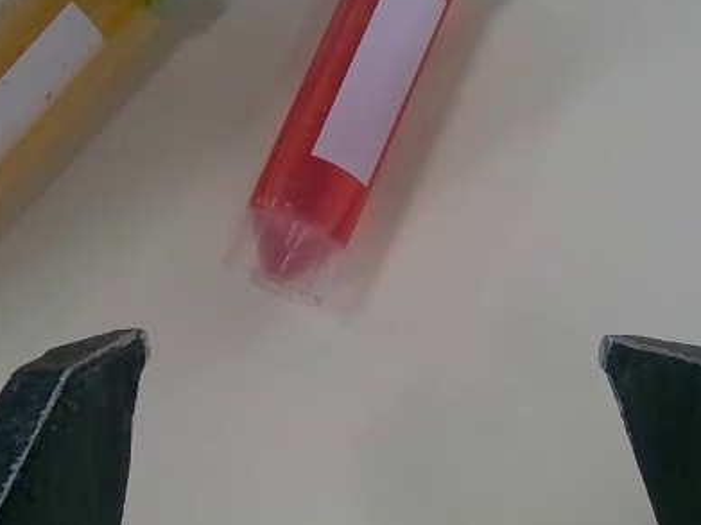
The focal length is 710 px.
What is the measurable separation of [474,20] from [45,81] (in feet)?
0.410

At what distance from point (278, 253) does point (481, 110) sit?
0.251 feet

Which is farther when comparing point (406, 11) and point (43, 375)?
point (406, 11)

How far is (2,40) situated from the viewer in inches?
7.09

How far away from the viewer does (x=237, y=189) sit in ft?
0.652

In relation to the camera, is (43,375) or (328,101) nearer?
(43,375)

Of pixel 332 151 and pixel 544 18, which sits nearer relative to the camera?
pixel 332 151

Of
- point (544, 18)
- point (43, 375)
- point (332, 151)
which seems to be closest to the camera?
point (43, 375)

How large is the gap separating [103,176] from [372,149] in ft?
0.249

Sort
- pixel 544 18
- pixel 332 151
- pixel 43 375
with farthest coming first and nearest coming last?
pixel 544 18 > pixel 332 151 > pixel 43 375

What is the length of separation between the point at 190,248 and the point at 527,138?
10.3 centimetres

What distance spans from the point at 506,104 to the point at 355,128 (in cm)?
5.7

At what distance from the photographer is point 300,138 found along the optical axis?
177 millimetres

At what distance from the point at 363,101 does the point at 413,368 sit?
0.071 metres

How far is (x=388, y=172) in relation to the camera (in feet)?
0.671

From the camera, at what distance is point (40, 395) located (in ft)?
0.227

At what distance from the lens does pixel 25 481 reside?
0.061m

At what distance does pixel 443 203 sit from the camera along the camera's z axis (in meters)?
0.204

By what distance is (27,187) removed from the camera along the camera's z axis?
193mm

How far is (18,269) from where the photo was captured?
18.7 cm

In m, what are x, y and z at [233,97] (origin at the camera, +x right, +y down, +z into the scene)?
(-0.034, -0.048, 0.204)

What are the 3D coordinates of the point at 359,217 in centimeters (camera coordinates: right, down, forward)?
(0.3, -1.3, 20.1)

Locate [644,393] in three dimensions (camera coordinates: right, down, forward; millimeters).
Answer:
(38, 17, 92)
